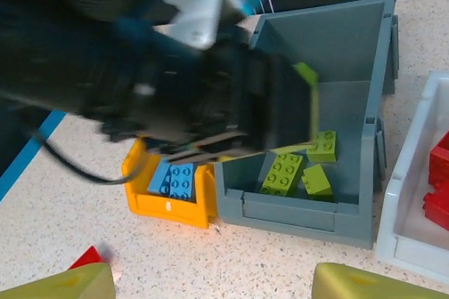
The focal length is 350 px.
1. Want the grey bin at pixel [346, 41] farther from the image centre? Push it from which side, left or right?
left
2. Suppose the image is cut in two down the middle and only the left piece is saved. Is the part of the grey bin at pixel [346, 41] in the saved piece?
no
